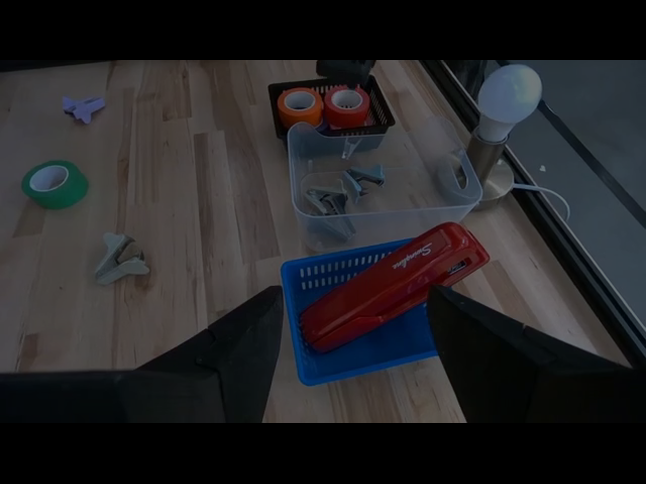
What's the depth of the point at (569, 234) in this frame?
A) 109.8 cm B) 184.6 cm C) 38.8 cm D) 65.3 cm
C)
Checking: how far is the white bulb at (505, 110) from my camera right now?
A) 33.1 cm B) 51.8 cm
A)
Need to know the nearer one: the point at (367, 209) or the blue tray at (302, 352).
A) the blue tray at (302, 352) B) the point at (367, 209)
A)
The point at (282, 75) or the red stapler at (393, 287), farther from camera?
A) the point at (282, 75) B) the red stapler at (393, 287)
A)
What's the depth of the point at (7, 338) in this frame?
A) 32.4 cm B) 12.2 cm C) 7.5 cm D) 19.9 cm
A)
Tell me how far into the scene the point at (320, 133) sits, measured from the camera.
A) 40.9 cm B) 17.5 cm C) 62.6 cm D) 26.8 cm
A)
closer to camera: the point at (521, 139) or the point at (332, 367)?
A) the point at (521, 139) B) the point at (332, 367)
B)
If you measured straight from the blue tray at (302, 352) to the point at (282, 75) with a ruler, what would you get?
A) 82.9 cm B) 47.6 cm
B)
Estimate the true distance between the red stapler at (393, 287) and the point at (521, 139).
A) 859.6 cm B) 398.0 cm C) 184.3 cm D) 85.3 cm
C)
